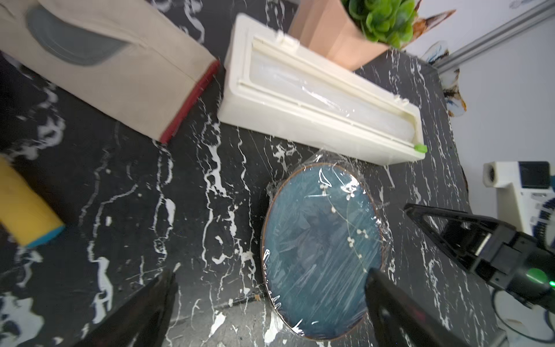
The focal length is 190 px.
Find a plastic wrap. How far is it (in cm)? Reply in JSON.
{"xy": [324, 239], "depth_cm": 27.6}
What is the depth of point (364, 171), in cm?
36.7
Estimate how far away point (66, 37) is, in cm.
18.7
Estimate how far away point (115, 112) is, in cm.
19.9
